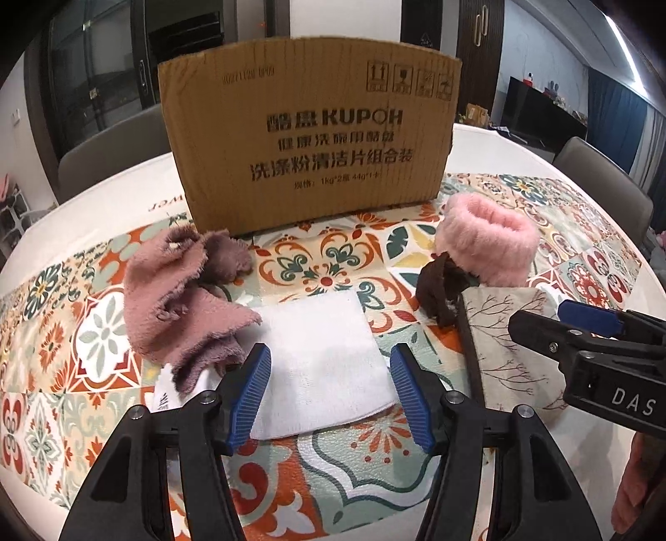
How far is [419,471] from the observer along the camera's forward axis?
0.315ft

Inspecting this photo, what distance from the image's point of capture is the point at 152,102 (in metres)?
0.829

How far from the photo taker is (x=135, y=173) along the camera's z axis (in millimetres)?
359

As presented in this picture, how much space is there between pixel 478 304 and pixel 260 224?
0.172 metres

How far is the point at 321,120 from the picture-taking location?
0.490ft

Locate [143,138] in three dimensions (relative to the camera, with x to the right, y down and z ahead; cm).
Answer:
(-42.2, -32.6, 39.3)

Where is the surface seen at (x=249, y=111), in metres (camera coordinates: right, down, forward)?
(-0.051, -0.109, 0.130)

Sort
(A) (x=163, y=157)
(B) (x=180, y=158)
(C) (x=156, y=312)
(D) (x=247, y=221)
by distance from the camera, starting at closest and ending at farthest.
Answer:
1. (C) (x=156, y=312)
2. (B) (x=180, y=158)
3. (D) (x=247, y=221)
4. (A) (x=163, y=157)

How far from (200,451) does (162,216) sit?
27.4 cm

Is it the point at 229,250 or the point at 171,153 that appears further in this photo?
the point at 171,153

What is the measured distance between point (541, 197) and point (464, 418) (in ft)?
1.387

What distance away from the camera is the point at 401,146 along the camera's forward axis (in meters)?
0.182

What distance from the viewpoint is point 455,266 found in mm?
154

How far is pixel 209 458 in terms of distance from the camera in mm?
50

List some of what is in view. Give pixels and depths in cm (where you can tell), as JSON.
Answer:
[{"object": "cardboard box", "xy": [312, 142], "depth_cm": 16.0}, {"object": "folded white cloth", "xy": [321, 358], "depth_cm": 13.6}, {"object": "pouch", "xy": [504, 333]}, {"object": "crumpled mauve cloth", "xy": [179, 308], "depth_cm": 12.1}, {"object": "band", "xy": [487, 241]}, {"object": "scrunchie", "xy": [439, 287], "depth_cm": 13.8}]

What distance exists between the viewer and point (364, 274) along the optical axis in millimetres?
180

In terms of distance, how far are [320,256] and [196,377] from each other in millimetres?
125

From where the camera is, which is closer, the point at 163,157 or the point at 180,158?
the point at 180,158
